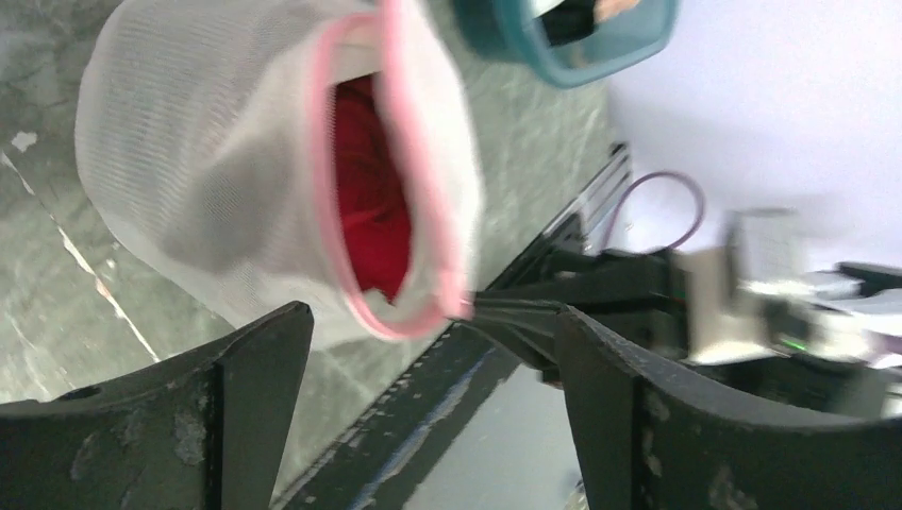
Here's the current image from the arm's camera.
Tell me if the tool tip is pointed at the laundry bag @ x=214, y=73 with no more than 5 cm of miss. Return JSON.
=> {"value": false}
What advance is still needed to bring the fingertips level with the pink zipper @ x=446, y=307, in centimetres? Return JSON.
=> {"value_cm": 4.7}
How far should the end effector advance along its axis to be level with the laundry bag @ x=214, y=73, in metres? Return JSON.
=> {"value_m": 0.057}
